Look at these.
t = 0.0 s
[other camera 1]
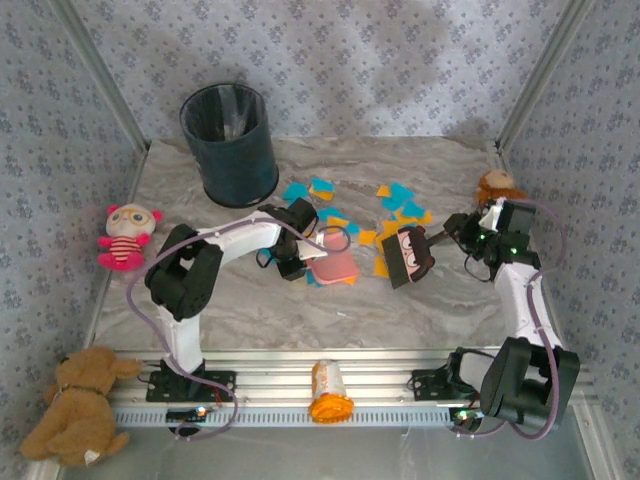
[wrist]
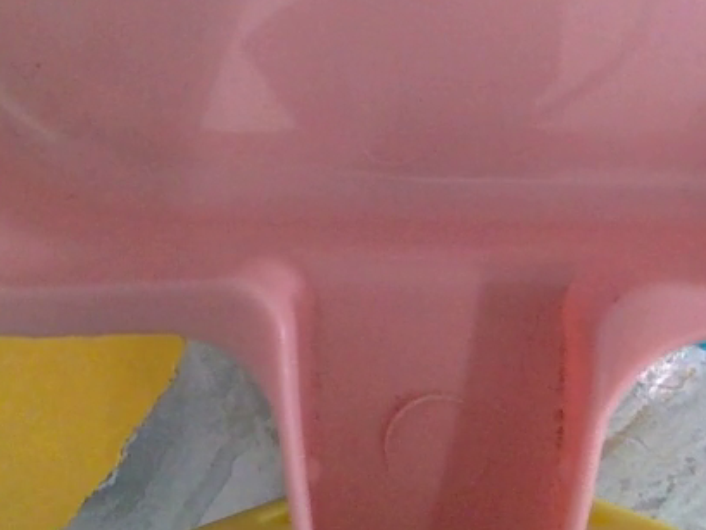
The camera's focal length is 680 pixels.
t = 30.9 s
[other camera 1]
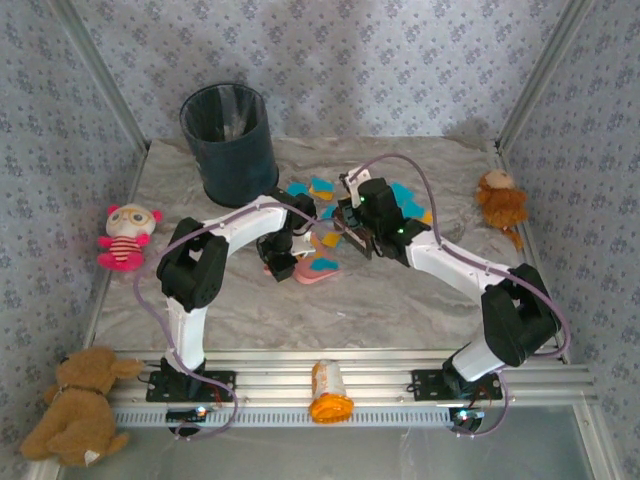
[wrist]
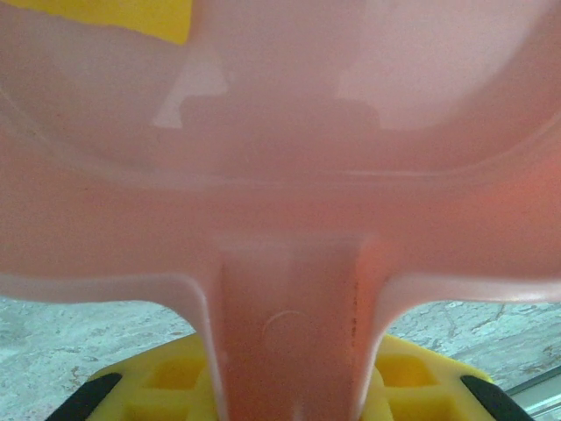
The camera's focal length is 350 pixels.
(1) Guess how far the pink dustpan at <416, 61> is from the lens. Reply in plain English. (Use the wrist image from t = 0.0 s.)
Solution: 77 mm, roughly.
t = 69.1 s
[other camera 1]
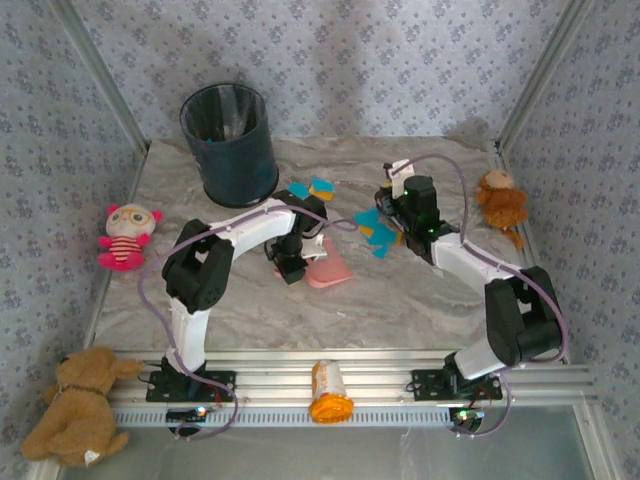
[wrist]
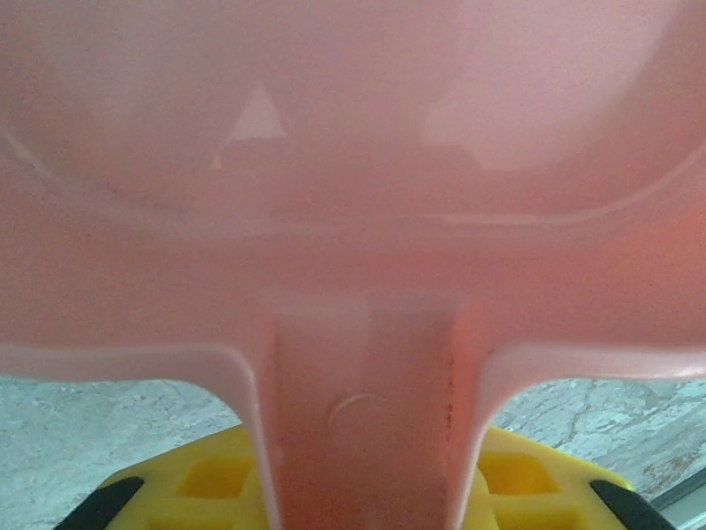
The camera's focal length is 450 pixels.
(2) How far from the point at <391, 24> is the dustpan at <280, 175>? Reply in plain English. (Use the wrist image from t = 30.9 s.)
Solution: I'd say 37 mm.
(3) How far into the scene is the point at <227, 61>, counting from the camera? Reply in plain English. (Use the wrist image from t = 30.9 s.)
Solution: Its depth is about 70 mm.
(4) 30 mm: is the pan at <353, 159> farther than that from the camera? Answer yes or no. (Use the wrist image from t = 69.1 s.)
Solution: yes
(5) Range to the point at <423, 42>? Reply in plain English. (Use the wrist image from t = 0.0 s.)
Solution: The camera is 76 mm from the point at <423, 42>.
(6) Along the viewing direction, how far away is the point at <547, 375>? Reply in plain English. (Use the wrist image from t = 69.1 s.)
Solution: About 47 mm from the camera.
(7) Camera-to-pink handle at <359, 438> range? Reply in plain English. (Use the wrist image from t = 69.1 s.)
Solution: Roughly 56 mm from the viewpoint.
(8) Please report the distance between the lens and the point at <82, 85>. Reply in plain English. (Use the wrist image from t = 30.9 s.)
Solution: Around 71 mm.
